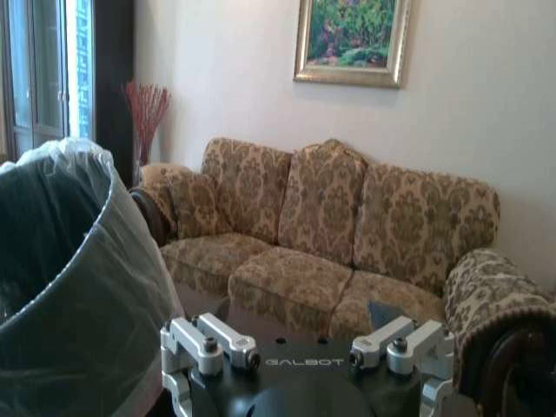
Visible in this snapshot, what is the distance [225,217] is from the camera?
206.7 centimetres

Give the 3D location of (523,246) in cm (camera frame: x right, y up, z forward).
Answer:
(148.7, -15.2, 170.2)

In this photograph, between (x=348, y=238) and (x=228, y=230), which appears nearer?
(x=348, y=238)

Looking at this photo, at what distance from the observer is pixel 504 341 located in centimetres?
102.1

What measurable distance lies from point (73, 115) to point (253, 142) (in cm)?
186.6

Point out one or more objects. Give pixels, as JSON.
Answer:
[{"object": "bin", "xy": [61, 287]}]

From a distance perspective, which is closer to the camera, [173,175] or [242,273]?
[242,273]

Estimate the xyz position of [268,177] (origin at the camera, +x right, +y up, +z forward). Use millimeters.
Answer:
(-86, 192, 2037)

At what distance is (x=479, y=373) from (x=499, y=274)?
0.331m

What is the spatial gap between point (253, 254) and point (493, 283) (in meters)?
1.209

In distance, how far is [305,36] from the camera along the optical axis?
2128mm

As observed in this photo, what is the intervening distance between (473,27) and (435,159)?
2.067ft

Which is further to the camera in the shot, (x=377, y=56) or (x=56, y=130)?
(x=56, y=130)

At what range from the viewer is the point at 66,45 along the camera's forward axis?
2.653 m

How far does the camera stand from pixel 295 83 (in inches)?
87.14

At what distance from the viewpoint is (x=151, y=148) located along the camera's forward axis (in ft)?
9.401

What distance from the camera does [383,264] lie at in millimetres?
1689

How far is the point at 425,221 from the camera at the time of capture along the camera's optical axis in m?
1.616
